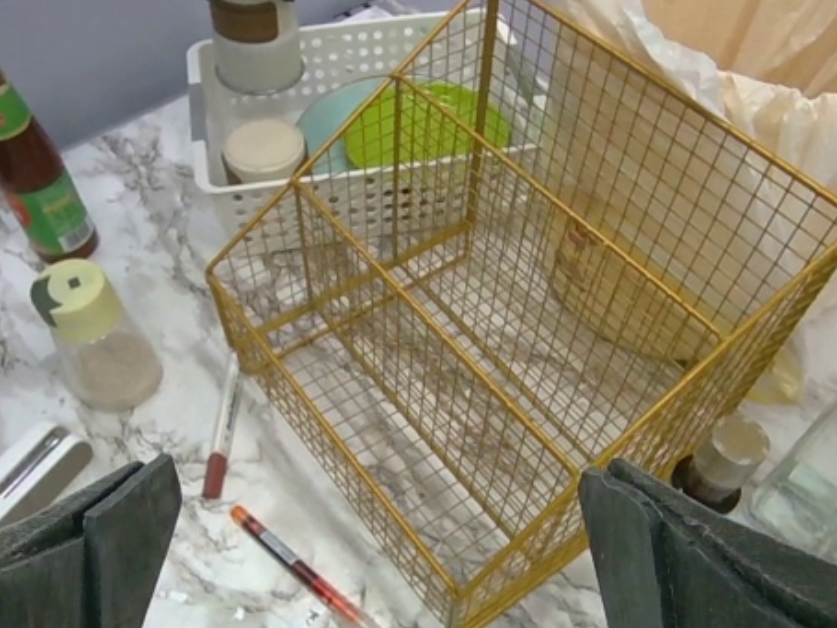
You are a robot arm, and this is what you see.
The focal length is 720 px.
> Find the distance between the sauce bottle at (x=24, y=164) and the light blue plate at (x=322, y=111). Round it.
around 28 cm
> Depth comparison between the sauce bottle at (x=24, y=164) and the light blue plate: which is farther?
the light blue plate
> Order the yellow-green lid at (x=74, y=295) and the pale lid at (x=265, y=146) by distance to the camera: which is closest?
the yellow-green lid
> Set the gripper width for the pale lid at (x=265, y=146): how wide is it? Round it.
around 6 cm
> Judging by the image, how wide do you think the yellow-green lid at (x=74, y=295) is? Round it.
around 5 cm
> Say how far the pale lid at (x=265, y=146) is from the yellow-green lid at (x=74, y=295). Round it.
around 20 cm
